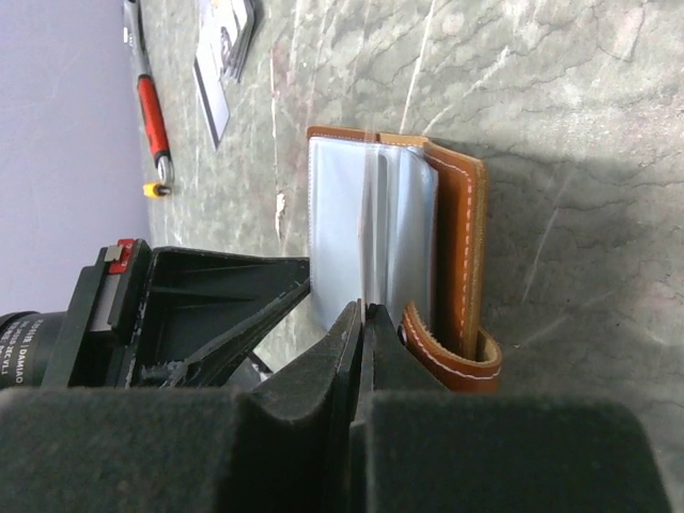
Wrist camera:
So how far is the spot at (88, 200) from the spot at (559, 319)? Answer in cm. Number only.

74.9

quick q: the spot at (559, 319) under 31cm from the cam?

yes

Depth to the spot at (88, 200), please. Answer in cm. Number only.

72.7

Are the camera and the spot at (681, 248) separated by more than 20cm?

no

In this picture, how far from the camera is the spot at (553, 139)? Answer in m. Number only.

0.124

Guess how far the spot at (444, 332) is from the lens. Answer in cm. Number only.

13.5

